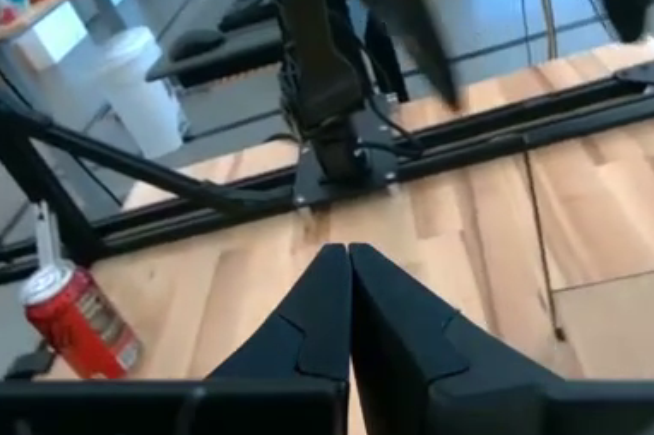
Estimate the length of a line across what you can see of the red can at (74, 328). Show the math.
True size: about 6.2 cm
Endpoints: (52, 346), (108, 302)
Size in the image = sqrt((108 - 52)^2 + (346 - 302)^2) = 71 px
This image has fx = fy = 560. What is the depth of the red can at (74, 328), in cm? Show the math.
Depth = focal length * true size / size in the image = 560 * 6.2 / 71 = 48.9 cm
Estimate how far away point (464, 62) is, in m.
2.688
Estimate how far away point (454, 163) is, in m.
0.624
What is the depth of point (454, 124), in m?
0.672
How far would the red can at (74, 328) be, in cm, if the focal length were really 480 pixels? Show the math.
Depth = focal length * true size / size in the image = 480 * 6.2 / 71 = 41.9 cm
